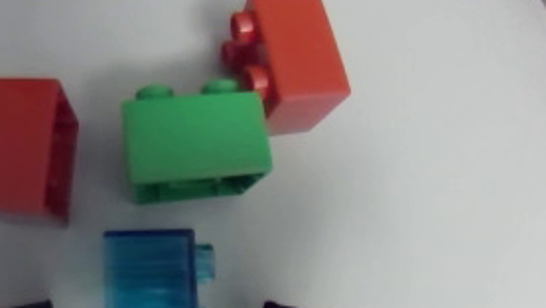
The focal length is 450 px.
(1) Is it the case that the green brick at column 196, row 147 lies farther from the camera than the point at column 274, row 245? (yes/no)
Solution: no
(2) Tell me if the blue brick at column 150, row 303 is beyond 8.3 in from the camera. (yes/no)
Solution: no
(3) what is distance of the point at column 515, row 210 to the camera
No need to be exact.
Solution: 16 cm
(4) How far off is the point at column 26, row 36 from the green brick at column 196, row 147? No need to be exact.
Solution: 7 cm
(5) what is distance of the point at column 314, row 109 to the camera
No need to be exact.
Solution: 12 cm
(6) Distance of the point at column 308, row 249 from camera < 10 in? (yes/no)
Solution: yes
